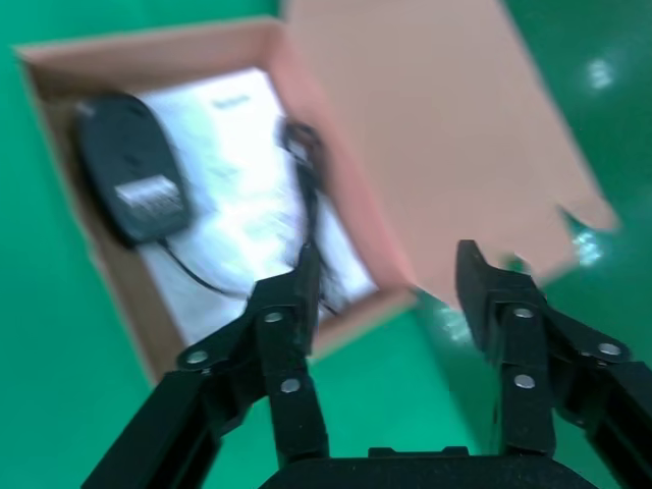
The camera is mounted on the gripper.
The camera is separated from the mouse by 0.29 m.
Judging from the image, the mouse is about 0.10 m long.
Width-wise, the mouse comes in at 0.06 m.
